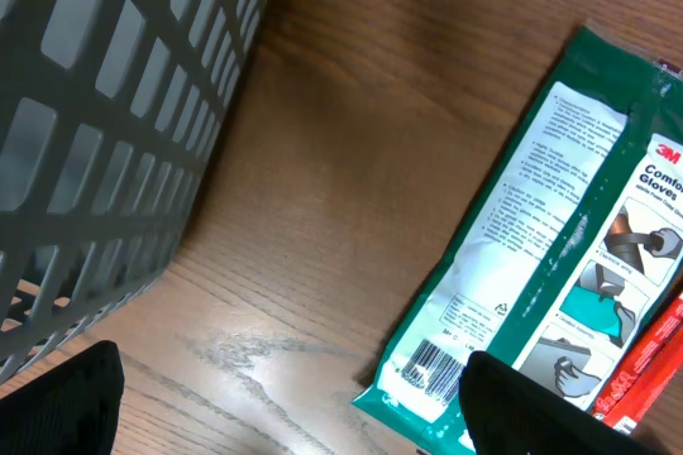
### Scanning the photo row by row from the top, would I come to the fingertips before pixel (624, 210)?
No.

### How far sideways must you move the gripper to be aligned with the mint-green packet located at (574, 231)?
Something like 18.4 centimeters right.

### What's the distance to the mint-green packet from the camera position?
Estimated at 26.4 centimeters.

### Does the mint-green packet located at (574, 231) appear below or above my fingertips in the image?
The mint-green packet located at (574, 231) appears above the fingertips in the image.

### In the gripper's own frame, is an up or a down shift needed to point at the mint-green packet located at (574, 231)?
Move the gripper down.

